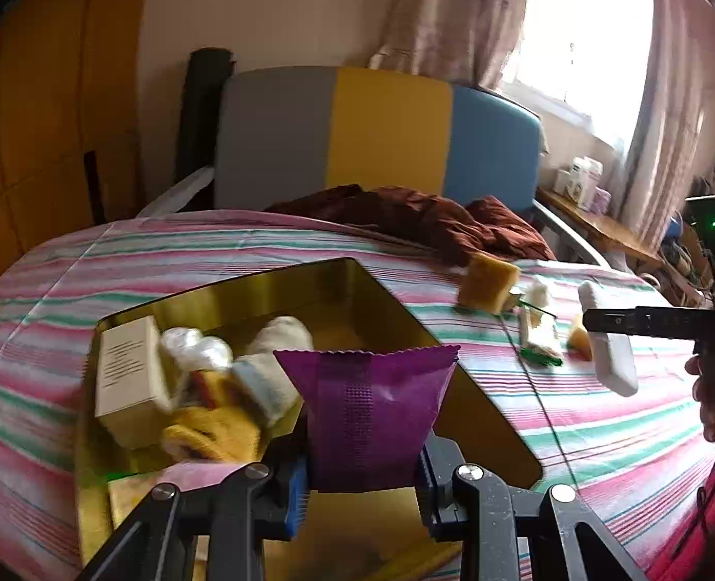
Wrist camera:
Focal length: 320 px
(1) Tell me the distance between the camera and the brown cloth near <425, 216>. Use metres. Tell me briefly. Answer "none" if you can't see it.
Solution: Roughly 0.463 m.
(2) Locate a yellow sponge with one point. Answer "none" if you can't see it.
Solution: <486, 283>
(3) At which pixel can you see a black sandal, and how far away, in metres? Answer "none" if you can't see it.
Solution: none
(4) From where this photo was taken, how far away is point <452, 532>? Use metres. Tell me briefly.
Solution: Maybe 0.056 m.
(5) Point to a purple snack packet, then give the depth in metres. Answer "none" if you can't see it.
Solution: <371, 411>, 0.077 m
(6) How far apart are point <265, 116> and point <384, 494> in real space, point to point? Use metres. Tell me briefly.
Solution: Looks like 1.041 m.
